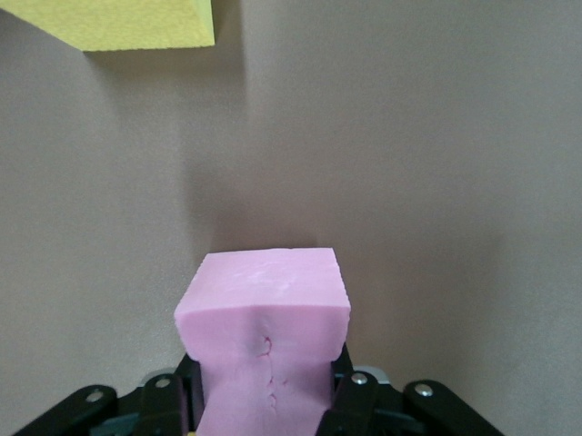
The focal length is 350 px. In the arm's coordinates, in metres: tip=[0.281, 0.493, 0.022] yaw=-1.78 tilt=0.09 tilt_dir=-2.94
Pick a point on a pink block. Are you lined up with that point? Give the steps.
Pink block: at (261, 315)
Spot straight below the gripper: (270, 347)
Gap right in the image ≈ -0.001 m
Gap up in the image ≈ 0.038 m
Image right, in the arm's axes = (cos(yaw), sin(yaw)) = (cos(-1.78), sin(-1.78)) = (-0.208, -0.978)
Image up, in the arm's axes = (-sin(yaw), cos(yaw)) = (0.978, -0.208)
Move = gap right · image right + gap up · image up = -0.001 · (-0.208, -0.978) + 0.038 · (0.978, -0.208) = (0.037, -0.007) m
New position = tip + move = (0.281, 0.493) + (0.037, -0.007) = (0.318, 0.486) m
Length of the move = √(0.037² + (-0.007)²) = 0.038 m
Lined up (within 0.02 m)? 0.038 ≥ 0.02, so no
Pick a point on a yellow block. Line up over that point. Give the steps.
Yellow block: at (89, 24)
Spot straight below the gripper: (270, 347)
Gap right in the image ≈ -0.063 m
Gap up in the image ≈ 0.137 m
Image right, in the arm's axes = (cos(yaw), sin(yaw)) = (cos(-1.78), sin(-1.78)) = (-0.208, -0.978)
Image up, in the arm's axes = (-sin(yaw), cos(yaw)) = (0.978, -0.208)
Move = gap right · image right + gap up · image up = -0.063 · (-0.208, -0.978) + 0.137 · (0.978, -0.208) = (0.147, 0.033) m
New position = tip + move = (0.281, 0.493) + (0.147, 0.033) = (0.428, 0.526) m
Length of the move = √(0.147² + 0.033²) = 0.151 m
Lined up before moving (within 0.02 m)? 0.151 ≥ 0.02, so no
